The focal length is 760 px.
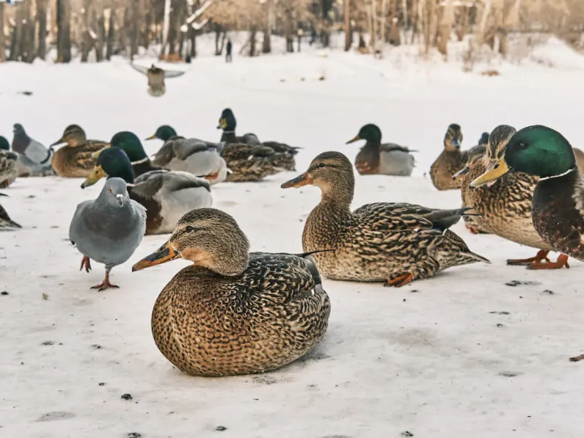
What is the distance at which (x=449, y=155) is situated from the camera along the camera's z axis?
799 centimetres

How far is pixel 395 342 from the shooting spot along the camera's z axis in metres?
3.37

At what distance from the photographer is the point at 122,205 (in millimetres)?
4233

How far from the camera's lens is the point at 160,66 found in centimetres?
2877

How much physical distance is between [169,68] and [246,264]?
25950mm

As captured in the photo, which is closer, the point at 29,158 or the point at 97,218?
the point at 97,218

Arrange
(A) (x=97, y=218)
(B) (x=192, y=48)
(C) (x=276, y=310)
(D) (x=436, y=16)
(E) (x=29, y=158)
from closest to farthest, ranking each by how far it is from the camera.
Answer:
(C) (x=276, y=310), (A) (x=97, y=218), (E) (x=29, y=158), (D) (x=436, y=16), (B) (x=192, y=48)

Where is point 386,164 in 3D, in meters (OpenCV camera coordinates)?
(1.19, -0.69, 9.67)

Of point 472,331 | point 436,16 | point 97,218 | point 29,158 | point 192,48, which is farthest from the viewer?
point 192,48

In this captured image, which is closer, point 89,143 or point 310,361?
point 310,361

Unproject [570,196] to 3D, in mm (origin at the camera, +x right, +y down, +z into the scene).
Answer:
(1357, -107, 3768)

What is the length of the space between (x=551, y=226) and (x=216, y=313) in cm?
184

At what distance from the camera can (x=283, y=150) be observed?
1002 cm

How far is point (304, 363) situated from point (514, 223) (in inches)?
81.9

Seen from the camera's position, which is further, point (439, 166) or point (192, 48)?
point (192, 48)

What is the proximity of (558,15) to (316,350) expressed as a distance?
97.5ft

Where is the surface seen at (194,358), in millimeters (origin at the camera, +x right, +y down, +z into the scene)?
(-370, 531, 2879)

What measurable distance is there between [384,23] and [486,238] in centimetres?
2706

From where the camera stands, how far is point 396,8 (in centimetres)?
3316

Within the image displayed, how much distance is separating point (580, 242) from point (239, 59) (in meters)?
29.8

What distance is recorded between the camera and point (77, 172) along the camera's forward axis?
9054mm

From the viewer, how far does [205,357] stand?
113 inches

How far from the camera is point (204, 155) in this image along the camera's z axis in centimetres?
793
